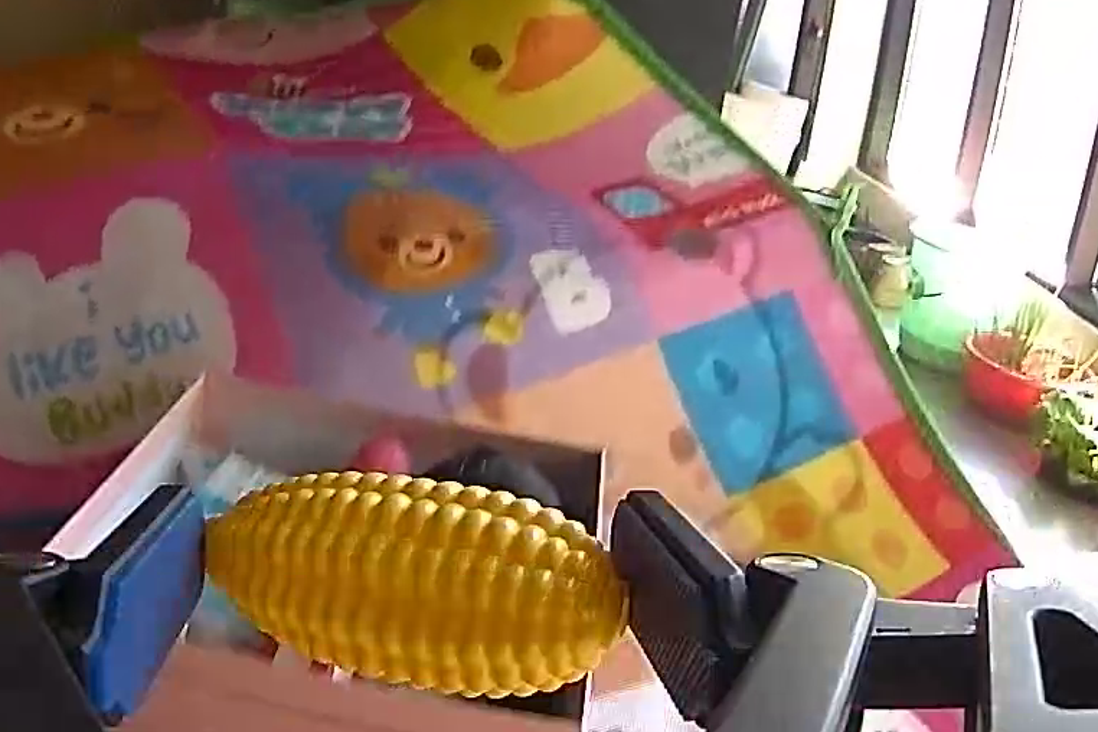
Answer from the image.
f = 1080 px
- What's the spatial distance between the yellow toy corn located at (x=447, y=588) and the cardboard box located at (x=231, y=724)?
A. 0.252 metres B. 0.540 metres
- A.
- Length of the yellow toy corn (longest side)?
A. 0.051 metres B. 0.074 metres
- A.
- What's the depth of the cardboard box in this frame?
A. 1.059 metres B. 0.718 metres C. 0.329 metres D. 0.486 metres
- C.
